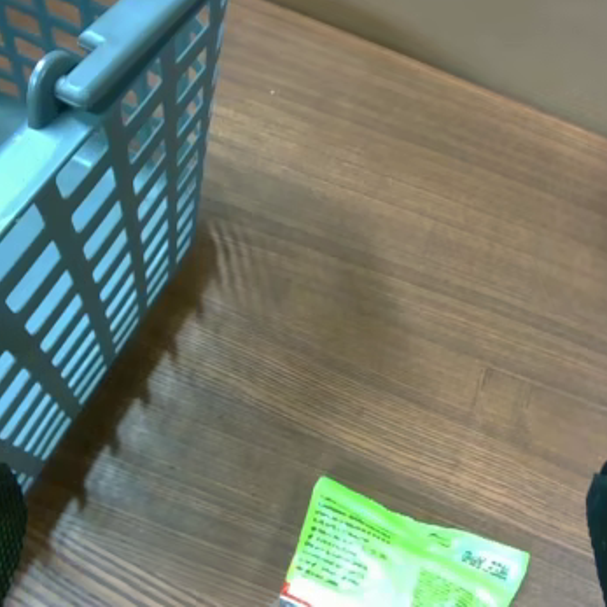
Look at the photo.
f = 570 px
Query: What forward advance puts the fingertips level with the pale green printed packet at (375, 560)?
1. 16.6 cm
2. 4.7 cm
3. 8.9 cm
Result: 1.
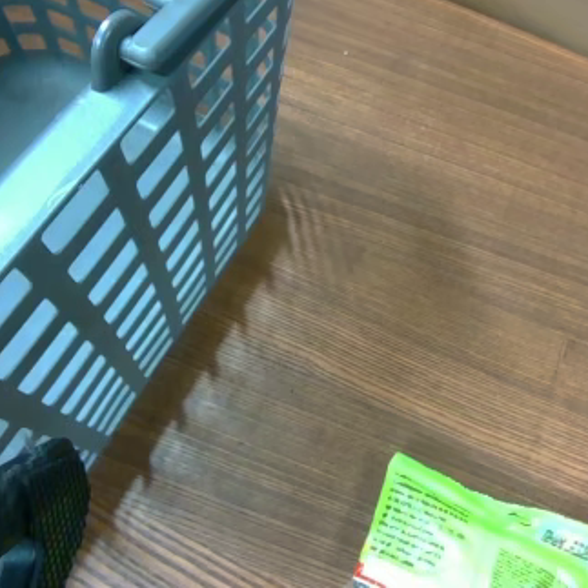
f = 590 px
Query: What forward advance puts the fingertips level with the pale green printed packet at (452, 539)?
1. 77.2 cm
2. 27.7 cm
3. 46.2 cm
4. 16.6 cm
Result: 4.
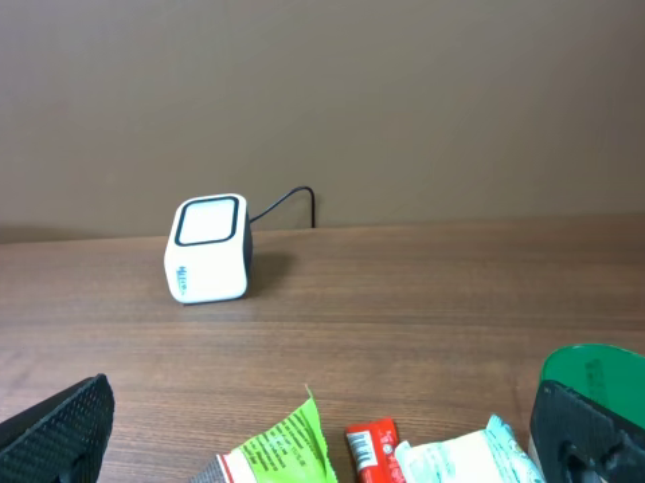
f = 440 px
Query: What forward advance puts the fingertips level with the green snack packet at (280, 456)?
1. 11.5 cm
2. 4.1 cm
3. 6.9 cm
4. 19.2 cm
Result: 1.
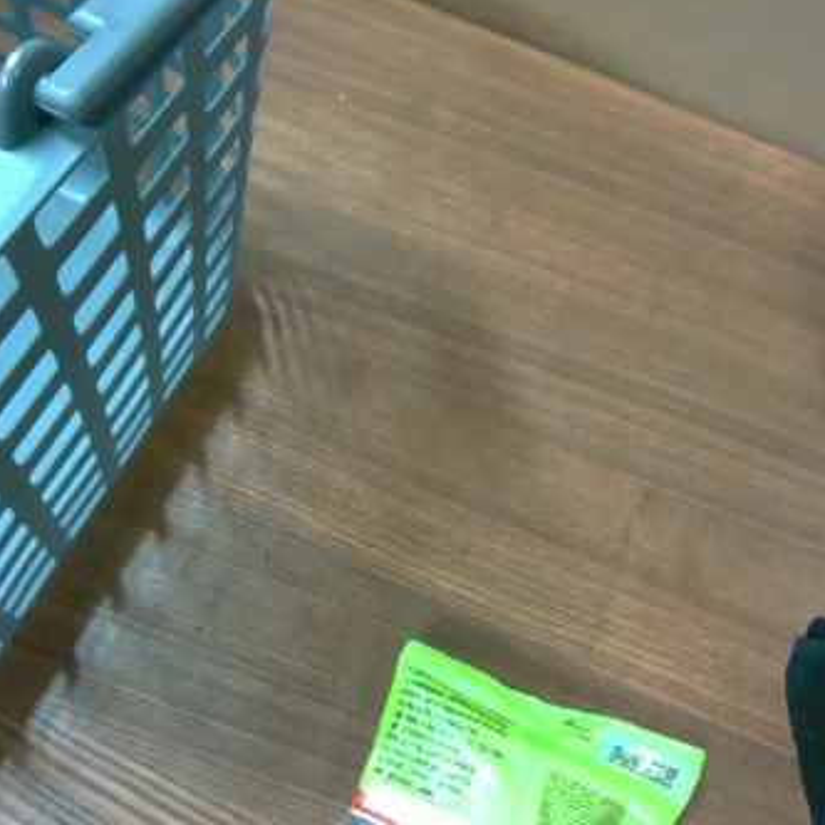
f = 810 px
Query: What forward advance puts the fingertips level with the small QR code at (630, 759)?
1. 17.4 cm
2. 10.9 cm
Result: 1.
